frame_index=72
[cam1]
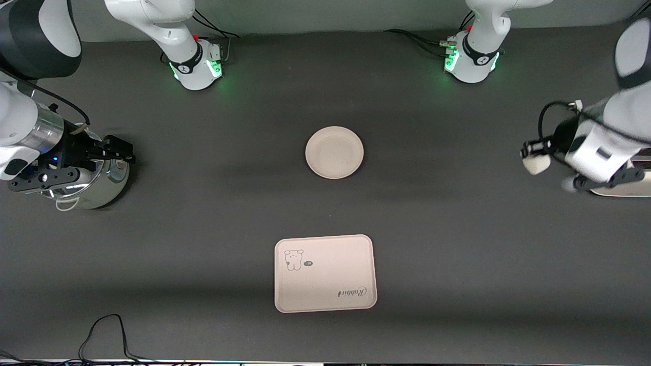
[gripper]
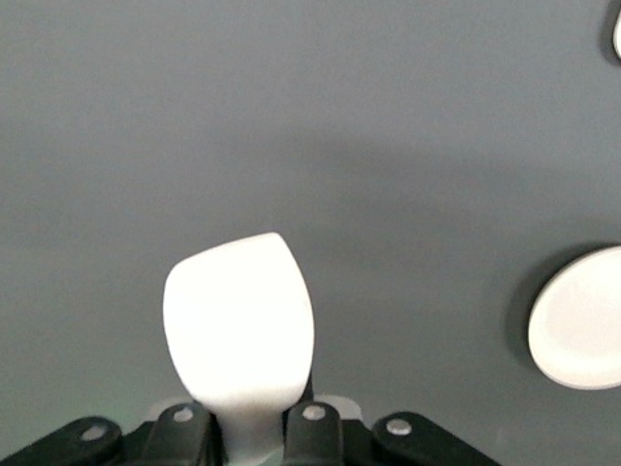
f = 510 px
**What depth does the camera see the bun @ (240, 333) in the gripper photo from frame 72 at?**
12.3 centimetres

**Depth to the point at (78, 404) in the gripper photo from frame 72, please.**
65.4 centimetres

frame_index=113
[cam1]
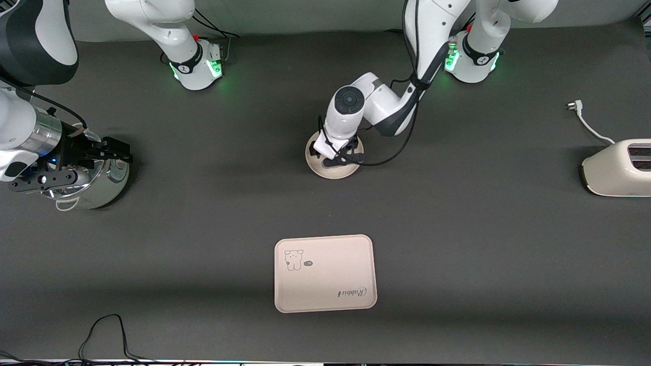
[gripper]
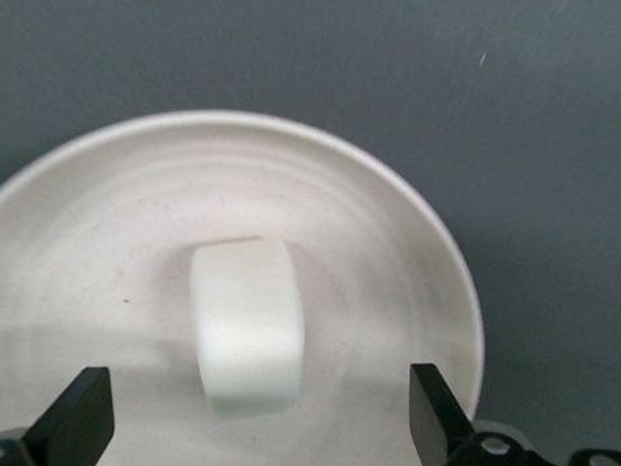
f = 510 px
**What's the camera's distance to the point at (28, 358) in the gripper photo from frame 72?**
61.9 centimetres

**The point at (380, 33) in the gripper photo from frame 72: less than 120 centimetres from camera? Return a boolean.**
true

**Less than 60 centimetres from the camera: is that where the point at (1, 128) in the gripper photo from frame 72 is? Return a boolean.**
true

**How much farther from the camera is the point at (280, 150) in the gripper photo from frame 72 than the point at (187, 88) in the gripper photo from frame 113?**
34.9 centimetres

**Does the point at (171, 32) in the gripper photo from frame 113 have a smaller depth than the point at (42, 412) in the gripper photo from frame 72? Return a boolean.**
true

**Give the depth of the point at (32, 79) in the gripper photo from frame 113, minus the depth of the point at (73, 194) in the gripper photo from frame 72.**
-36.4 centimetres

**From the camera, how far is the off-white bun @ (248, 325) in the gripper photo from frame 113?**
18.4 centimetres

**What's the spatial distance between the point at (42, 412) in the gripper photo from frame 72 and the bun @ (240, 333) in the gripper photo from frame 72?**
66.0 centimetres

